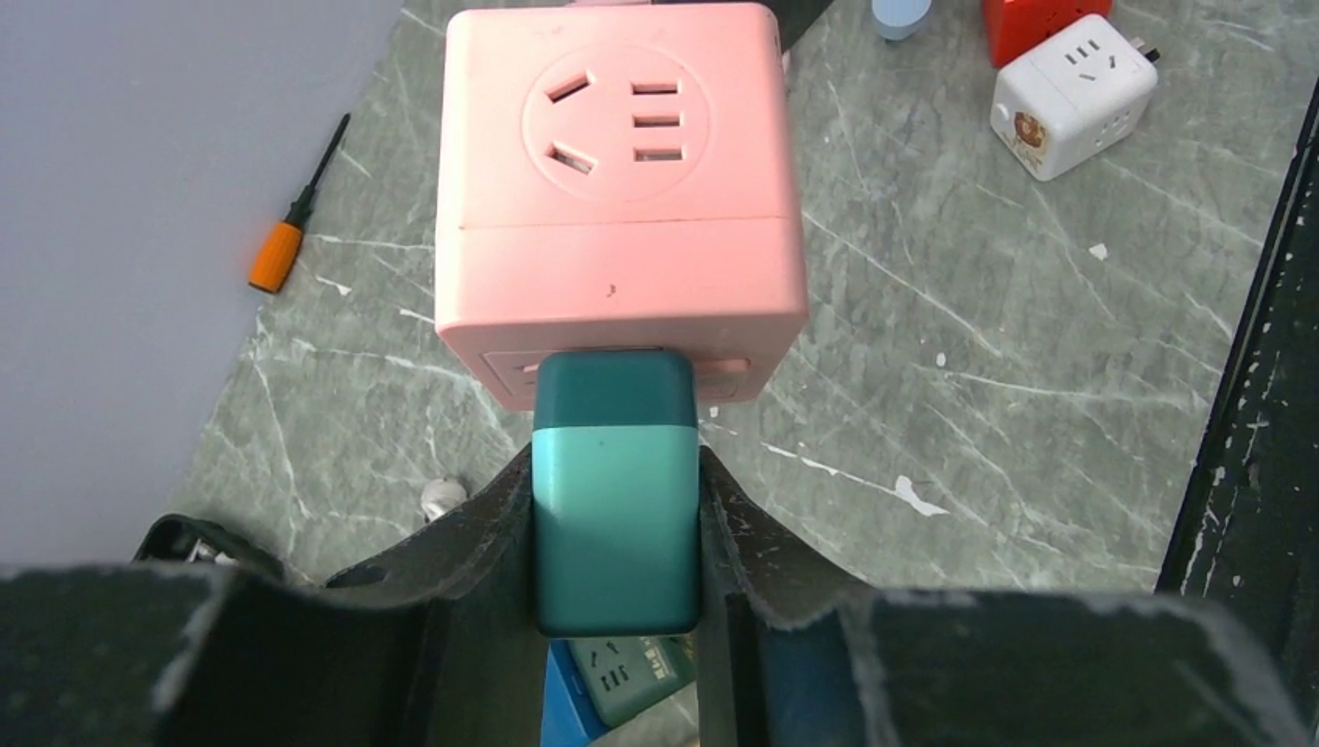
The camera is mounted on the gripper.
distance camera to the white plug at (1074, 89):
354 millimeters
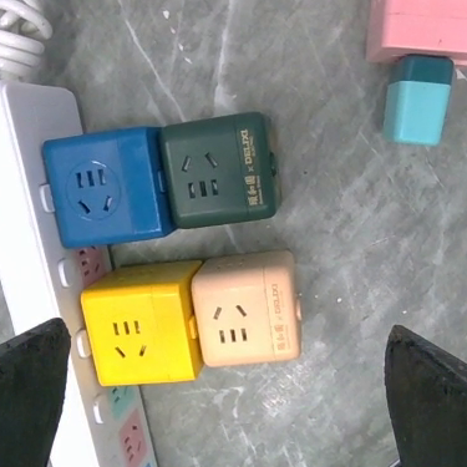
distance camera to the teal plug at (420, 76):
278 millimeters
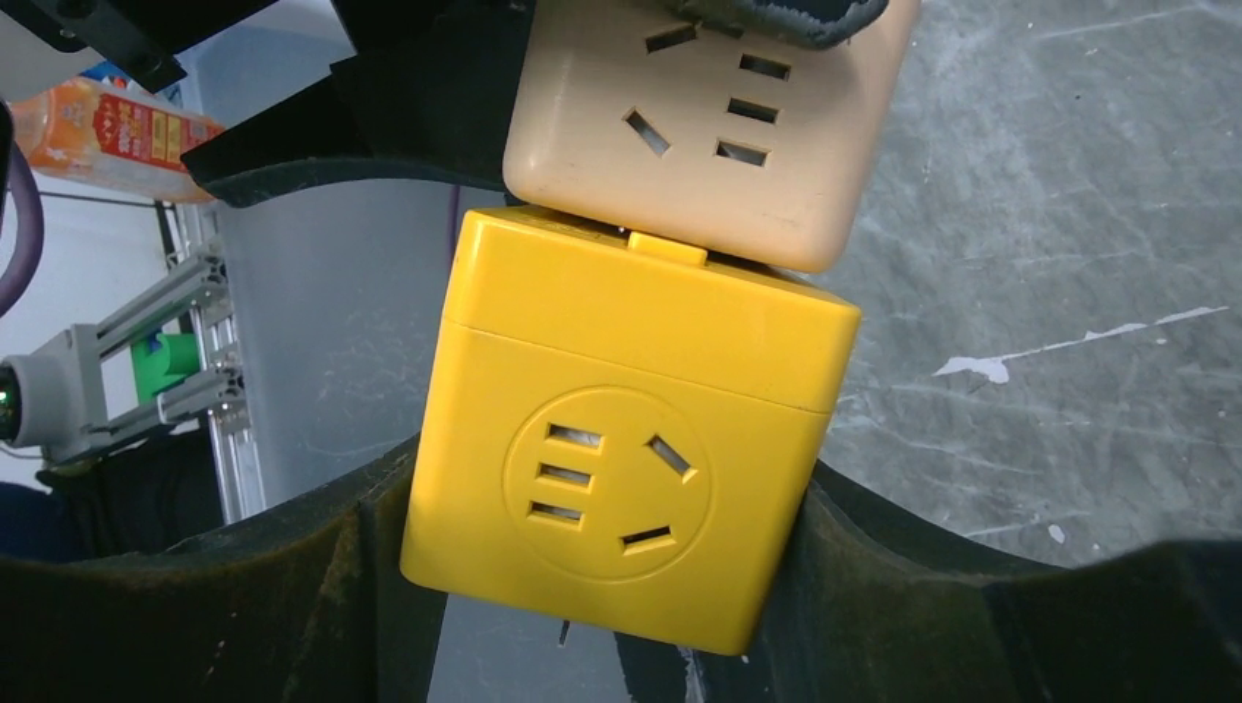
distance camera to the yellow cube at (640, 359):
91 millimeters
